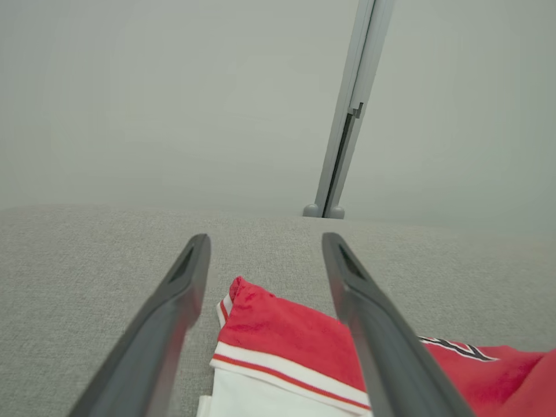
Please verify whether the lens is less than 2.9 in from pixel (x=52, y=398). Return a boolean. False
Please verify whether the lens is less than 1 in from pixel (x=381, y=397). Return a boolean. False
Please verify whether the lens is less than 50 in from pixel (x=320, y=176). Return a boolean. True
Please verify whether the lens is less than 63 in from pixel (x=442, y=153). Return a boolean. True
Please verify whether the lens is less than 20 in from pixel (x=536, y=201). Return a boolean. False
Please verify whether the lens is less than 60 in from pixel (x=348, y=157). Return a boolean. True
